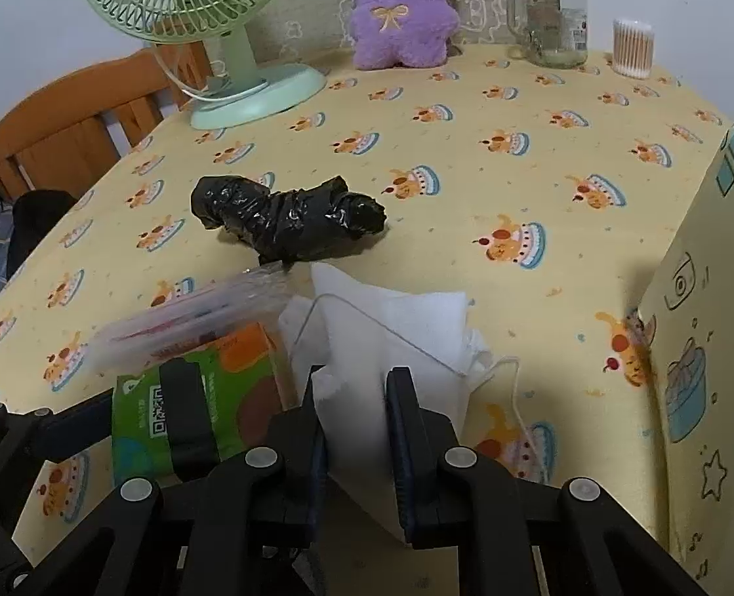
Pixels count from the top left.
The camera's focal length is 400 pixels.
the point at [572, 40] camera distance = 36.5 centimetres
camera range to the point at [523, 446] = 12.8 centimetres
the point at [95, 311] depth value = 21.8 centimetres
